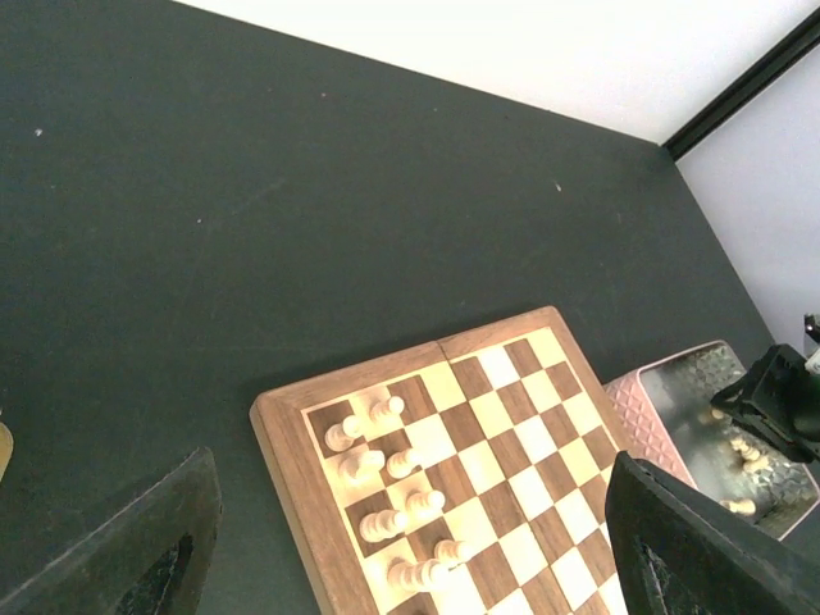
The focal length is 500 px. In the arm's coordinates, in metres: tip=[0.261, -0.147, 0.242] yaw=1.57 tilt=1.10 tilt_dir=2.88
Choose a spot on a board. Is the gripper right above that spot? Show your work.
Board: at (508, 417)
Spot straight below the gripper: (223, 584)
Gap right in the image: about 0.180 m
Gap up in the image: about 0.120 m
Image right, in the arm's axes = (cos(yaw), sin(yaw)) = (cos(1.57), sin(1.57)) = (0.001, 1.000)
Image up, in the arm's axes = (-sin(yaw), cos(yaw)) = (-1.000, 0.001)
Move = gap right * image right + gap up * image up = 0.180 * (0.001, 1.000) + 0.120 * (-1.000, 0.001) = (-0.120, 0.180) m
Target = tip + move = (0.261, -0.147) + (-0.120, 0.180) = (0.141, 0.033) m
Distance to move = sqrt((-0.120)^2 + 0.180^2) = 0.216 m
Lined up (within 0.02 m)? 0.216 >= 0.02, so no
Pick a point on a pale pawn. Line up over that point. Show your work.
Pale pawn: at (342, 434)
Spot straight below the gripper: (223, 584)
Gap right in the image: about 0.046 m
Gap up in the image: about 0.078 m
Image right, in the arm's axes = (cos(yaw), sin(yaw)) = (cos(1.57), sin(1.57)) = (0.001, 1.000)
Image up, in the arm's axes = (-sin(yaw), cos(yaw)) = (-1.000, 0.001)
Move = gap right * image right + gap up * image up = 0.046 * (0.001, 1.000) + 0.078 * (-1.000, 0.001) = (-0.078, 0.046) m
Target = tip + move = (0.261, -0.147) + (-0.078, 0.046) = (0.183, -0.101) m
Distance to move = sqrt((-0.078)^2 + 0.046^2) = 0.091 m
Lined up already (within 0.02 m)? 0.091 >= 0.02, so no
